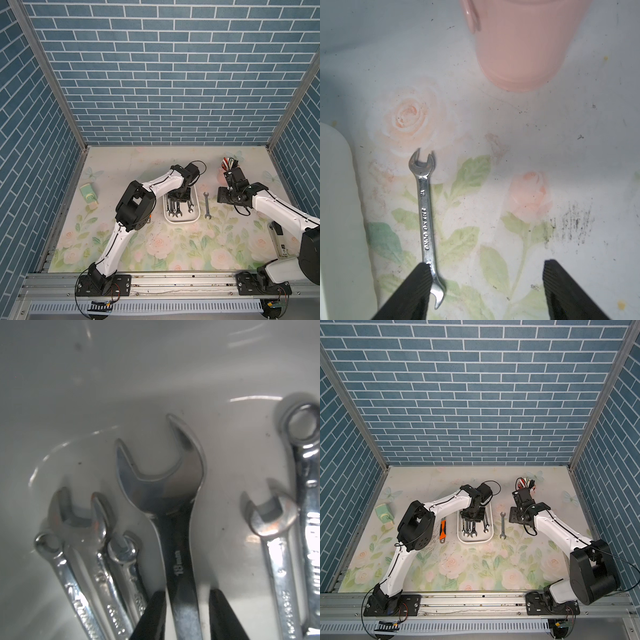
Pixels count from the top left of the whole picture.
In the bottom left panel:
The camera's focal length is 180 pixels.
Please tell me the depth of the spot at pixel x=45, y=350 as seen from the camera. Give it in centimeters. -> 6.9 centimeters
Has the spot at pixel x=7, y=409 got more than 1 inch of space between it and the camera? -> Yes
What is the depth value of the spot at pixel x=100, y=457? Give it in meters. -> 0.075 meters
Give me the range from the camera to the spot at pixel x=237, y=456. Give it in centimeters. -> 6.5 centimeters
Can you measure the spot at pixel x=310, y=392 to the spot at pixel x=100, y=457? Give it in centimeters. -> 7.9 centimeters
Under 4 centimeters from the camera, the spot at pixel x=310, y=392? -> No
